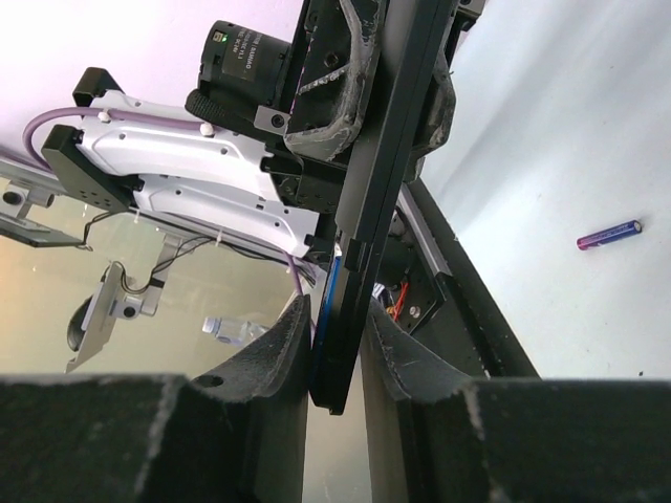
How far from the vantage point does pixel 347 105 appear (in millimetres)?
106

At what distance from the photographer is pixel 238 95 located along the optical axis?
10.05 inches

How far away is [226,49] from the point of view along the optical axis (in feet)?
0.82

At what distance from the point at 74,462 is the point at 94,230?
1004mm

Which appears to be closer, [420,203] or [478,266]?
[478,266]

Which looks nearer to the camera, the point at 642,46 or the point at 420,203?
the point at 642,46

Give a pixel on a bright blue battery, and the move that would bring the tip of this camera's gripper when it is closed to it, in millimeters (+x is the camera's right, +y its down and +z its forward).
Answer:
(332, 288), offset (-1, -7, -29)

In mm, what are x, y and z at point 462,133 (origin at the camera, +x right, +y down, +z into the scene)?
(164, -160, 545)

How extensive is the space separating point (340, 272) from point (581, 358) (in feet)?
0.84

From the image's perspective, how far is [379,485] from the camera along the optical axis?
79 millimetres

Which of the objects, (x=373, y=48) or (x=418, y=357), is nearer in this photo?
(x=418, y=357)

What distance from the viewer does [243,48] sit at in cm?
24.9

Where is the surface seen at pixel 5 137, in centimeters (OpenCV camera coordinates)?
(-57.6, -20.0, 69.8)

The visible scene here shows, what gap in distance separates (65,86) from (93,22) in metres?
0.12

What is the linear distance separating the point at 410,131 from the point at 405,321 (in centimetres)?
41.3

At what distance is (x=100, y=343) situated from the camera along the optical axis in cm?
78.1

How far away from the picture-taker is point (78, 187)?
37.9 centimetres

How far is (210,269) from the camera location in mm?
1037
